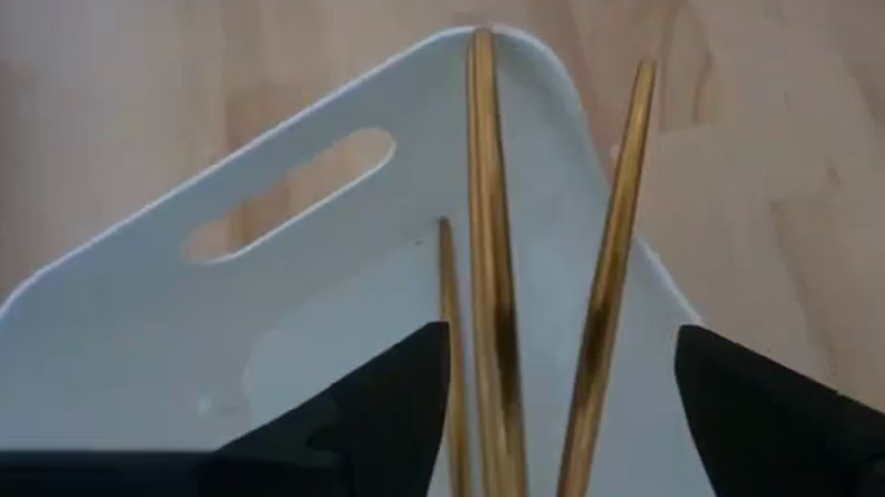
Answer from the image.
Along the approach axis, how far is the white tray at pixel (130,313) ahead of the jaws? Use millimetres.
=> 22
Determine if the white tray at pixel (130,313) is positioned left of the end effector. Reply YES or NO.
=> YES
